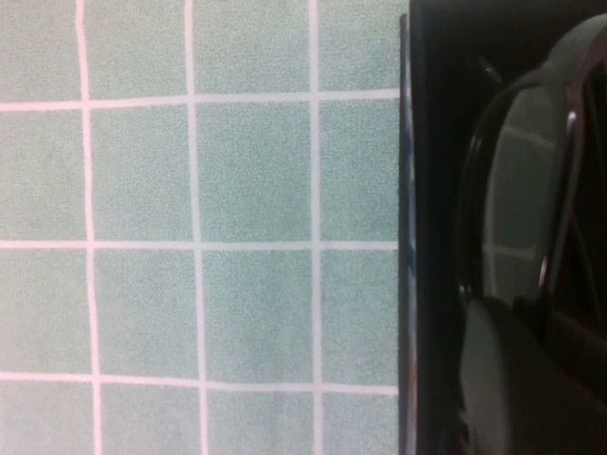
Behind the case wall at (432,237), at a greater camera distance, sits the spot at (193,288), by 3.5 centimeters.
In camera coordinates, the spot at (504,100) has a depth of 15.2 centimeters.
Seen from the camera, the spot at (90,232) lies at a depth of 19.9 centimeters.
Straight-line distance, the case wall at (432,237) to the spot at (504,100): 4.0 centimeters.
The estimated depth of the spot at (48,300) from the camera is 20.3 centimeters.
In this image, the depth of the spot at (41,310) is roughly 20.3 centimeters.
